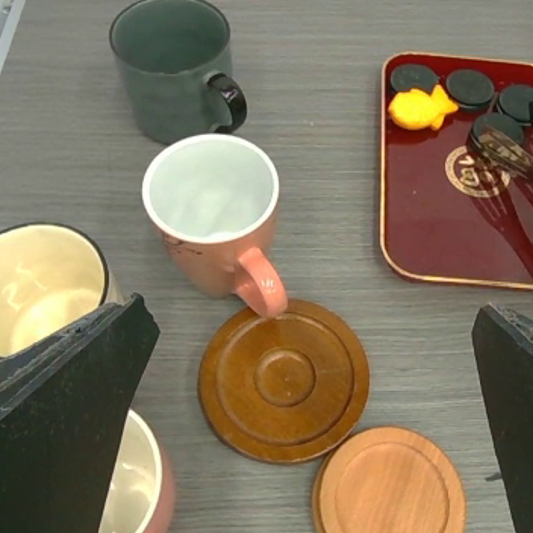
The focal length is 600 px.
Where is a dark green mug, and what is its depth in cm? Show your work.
Pixel: (168, 40)
Edges: (121, 80), (229, 56)
Size in pixels = sqrt((229 - 121)^2 + (80 - 56)^2) = 111 px
Real size ≈ 8.3 cm
Distance from the camera = focal length * real size / size in pixels = 600 * 8.3 / 111 = 44.9 cm
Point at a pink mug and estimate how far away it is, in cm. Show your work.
Pixel: (209, 188)
Edges: (206, 134), (218, 295)
Size in pixels = sqrt((218 - 206)^2 + (295 - 134)^2) = 161 px
Real size ≈ 11.0 cm
Distance from the camera = focal length * real size / size in pixels = 600 * 11.0 / 161 = 41.0 cm
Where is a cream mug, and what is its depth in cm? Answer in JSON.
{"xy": [35, 276], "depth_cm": 37.6}
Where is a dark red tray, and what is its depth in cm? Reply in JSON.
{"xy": [498, 230], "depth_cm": 47.5}
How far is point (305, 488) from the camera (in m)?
0.37
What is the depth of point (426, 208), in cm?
48.2
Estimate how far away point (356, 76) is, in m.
0.56
